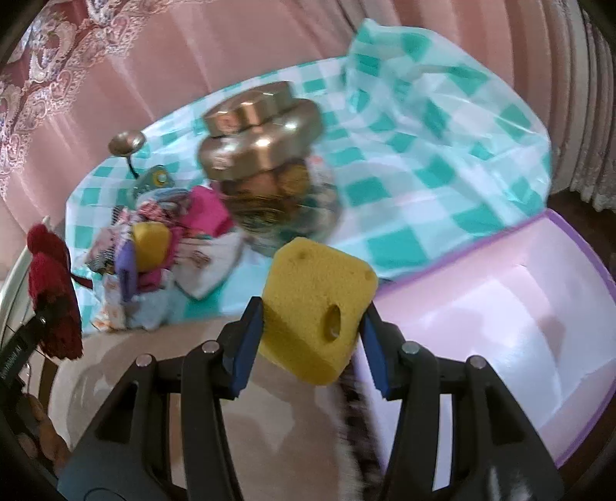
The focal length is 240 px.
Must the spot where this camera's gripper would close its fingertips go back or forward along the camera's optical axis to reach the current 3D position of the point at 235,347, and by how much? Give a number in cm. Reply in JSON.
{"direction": "back", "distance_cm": 5.4}

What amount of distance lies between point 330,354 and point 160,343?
200mm

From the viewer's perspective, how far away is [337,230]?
27.7 centimetres

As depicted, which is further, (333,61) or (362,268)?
(333,61)

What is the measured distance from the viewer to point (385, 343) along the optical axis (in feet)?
0.26

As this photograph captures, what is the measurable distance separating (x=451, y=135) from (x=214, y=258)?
0.40m

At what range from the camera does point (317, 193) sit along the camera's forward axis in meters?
0.23

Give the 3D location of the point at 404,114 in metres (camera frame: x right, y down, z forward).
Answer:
(0.182, -0.246, 0.393)

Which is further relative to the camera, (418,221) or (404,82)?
(404,82)

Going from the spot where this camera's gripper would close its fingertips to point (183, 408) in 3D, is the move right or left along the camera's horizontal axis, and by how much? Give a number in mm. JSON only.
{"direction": "left", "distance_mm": 35}

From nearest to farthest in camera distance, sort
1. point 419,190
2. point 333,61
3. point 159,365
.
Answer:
point 159,365 < point 419,190 < point 333,61

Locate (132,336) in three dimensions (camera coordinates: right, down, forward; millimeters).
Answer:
(-210, 113, 202)

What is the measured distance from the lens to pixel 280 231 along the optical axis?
0.781 ft

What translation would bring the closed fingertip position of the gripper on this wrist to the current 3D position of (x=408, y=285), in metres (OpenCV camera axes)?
(0.088, 0.005, 0.074)

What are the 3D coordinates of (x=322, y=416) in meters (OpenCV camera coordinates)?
(0.008, 0.132, 0.141)

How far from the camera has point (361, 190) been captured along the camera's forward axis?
31.9cm

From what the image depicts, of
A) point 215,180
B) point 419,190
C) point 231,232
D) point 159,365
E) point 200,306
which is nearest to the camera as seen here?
point 159,365

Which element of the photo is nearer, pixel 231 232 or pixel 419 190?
pixel 419 190

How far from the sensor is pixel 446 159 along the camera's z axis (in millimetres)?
286

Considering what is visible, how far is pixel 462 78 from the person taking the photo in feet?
0.82

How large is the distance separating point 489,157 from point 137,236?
19.16 inches

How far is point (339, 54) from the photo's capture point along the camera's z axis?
52.3cm

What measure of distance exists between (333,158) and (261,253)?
227mm

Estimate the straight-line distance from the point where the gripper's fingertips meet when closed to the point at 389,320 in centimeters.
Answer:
9.2

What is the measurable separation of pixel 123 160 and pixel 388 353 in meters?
0.81

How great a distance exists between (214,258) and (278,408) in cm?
20.2

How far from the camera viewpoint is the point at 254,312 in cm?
10.2
